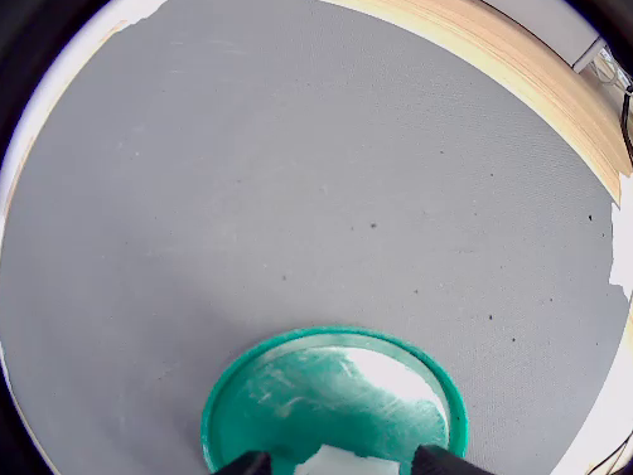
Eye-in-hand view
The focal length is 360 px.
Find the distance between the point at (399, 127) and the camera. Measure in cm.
11
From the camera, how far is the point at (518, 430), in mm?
91
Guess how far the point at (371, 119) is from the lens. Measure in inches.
5
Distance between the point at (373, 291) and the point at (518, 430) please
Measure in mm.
80
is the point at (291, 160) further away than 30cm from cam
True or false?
False.
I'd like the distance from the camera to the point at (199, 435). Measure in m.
0.10
